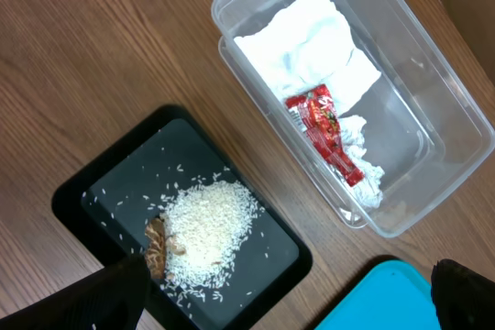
The red wrapper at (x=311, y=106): how far in front of the fingers, along the direction the hand points?
a: 30.2 centimeters b: 19.7 centimeters

a

The black tray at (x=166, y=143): how far in front of the fingers, along the direction the hand points?
a: 28.6 centimeters b: 16.2 centimeters

a

hmm, the black tray... left of my hand or right?
a: left b: right

a

How far apart sideways are the gripper tips and the red wrapper, and in what direction?
a: 2.3 centimeters to the right b: 2.3 centimeters to the left

a

